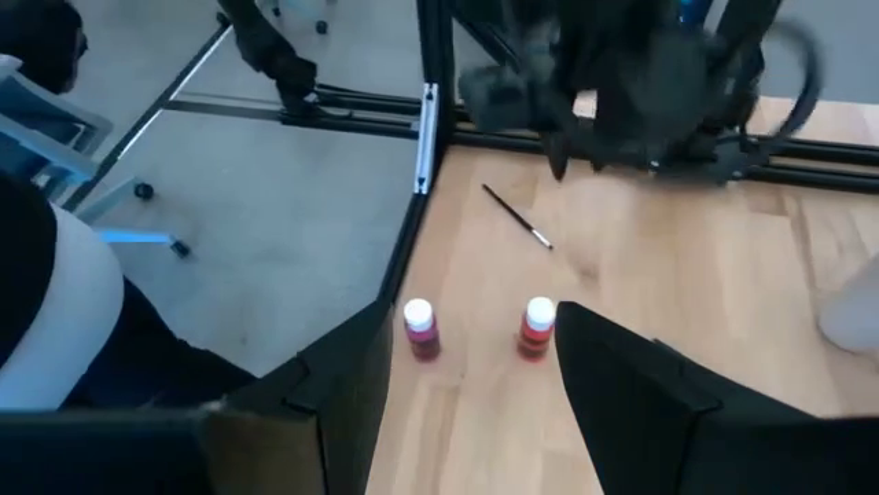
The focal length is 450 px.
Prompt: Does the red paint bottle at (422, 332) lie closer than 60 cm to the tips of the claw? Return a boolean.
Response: True

